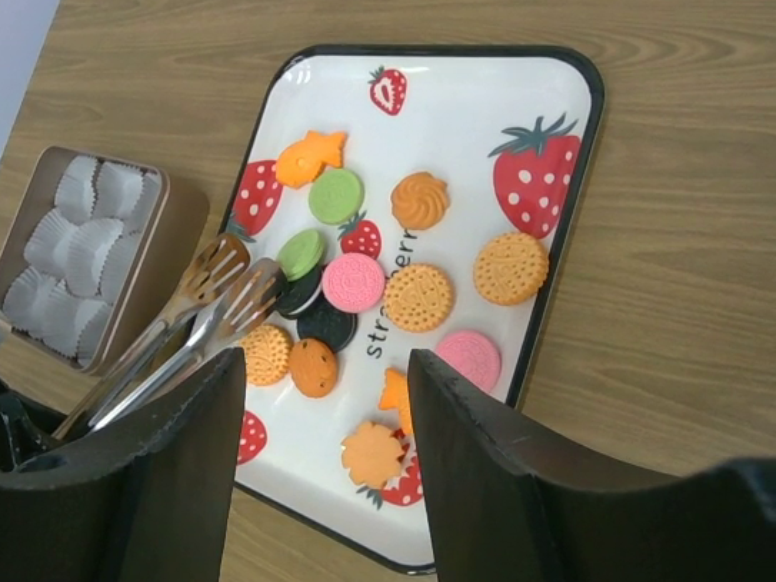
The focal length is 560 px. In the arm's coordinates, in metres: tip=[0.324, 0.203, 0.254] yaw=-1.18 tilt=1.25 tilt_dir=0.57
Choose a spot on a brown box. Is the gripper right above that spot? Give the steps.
Brown box: pixel (170, 235)
Going straight down, the gripper lands at: (498, 442)
Gap right in the picture: about -0.243 m
Gap up in the picture: about 0.177 m
Picture right, in the arm's axes = (cos(yaw), sin(yaw)) = (cos(-1.18), sin(-1.18)) = (0.381, -0.925)
Picture up, in the arm's axes = (-sin(yaw), cos(yaw)) = (0.925, 0.381)
Move = gap right * picture right + gap up * picture up = -0.243 * (0.381, -0.925) + 0.177 * (0.925, 0.381) = (0.071, 0.292) m
New position = tip + move = (0.324, 0.203) + (0.071, 0.292) = (0.395, 0.495) m
Distance to move = sqrt(0.071^2 + 0.292^2) = 0.301 m
Lined up (within 0.02 m)? 0.301 >= 0.02, so no
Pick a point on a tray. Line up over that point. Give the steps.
Tray: pixel (466, 93)
Going straight down, the gripper lands at: (498, 442)
Gap right in the picture: about 0.006 m (measured parallel to the ground, though from here the point appears left of the landing spot)
Gap up in the picture: about 0.243 m
Picture right, in the arm's axes = (cos(yaw), sin(yaw)) = (cos(-1.18), sin(-1.18)) = (0.381, -0.925)
Picture up, in the arm's axes = (-sin(yaw), cos(yaw)) = (0.925, 0.381)
Move = gap right * picture right + gap up * picture up = 0.006 * (0.381, -0.925) + 0.243 * (0.925, 0.381) = (0.227, 0.087) m
New position = tip + move = (0.324, 0.203) + (0.227, 0.087) = (0.551, 0.290) m
Distance to move = sqrt(0.227^2 + 0.087^2) = 0.243 m
Already lined up (within 0.02 m)? 0.243 >= 0.02, so no
